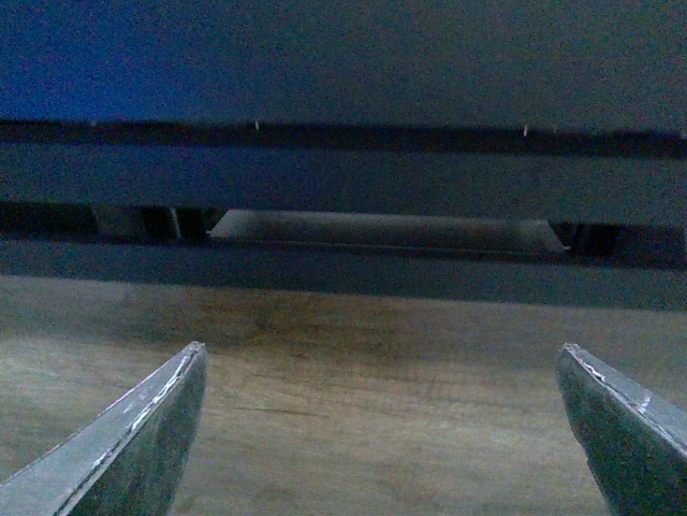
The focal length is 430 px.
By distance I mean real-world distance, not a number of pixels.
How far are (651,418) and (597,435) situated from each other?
1.5 cm

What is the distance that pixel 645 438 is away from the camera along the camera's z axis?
0.073 metres

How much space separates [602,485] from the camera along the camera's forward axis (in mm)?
85

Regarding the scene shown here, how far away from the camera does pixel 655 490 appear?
2.85 inches

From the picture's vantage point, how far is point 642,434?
0.074 m

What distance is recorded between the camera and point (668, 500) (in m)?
0.070

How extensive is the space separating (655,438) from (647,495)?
11 millimetres

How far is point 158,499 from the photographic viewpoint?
0.260 ft

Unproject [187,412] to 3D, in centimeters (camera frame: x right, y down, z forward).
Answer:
(-3.3, 3.1, 8.9)

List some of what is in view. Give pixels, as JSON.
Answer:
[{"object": "wooden floor", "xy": [355, 429]}]

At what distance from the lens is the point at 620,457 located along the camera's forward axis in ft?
0.261

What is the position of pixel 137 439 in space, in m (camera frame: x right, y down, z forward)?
(-0.035, 0.030, 0.071)

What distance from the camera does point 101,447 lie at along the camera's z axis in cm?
6.6
